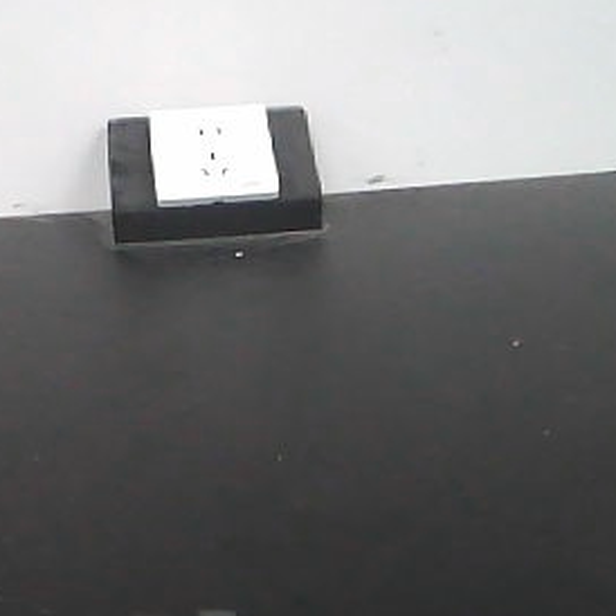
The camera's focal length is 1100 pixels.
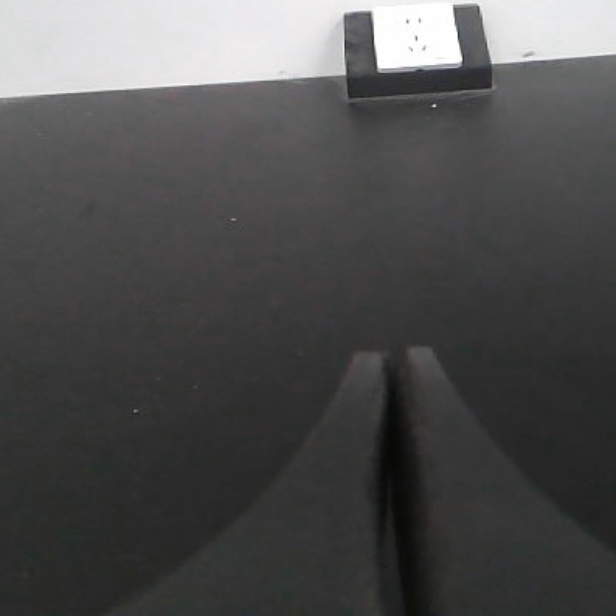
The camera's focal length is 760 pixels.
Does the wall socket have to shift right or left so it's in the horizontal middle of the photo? Left
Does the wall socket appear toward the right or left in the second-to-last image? Left
